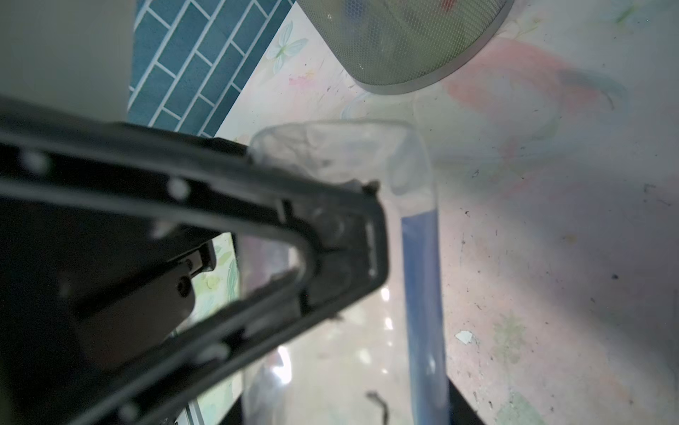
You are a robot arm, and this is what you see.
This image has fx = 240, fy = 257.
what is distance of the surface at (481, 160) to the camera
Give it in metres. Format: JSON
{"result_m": 0.229}
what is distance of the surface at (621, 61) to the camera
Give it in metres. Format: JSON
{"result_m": 0.195}
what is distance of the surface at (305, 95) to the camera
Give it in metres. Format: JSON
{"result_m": 0.396}
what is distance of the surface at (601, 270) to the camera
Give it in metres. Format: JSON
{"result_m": 0.168}
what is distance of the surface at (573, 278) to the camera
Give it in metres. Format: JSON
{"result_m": 0.174}
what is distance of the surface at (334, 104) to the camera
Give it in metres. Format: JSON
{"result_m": 0.354}
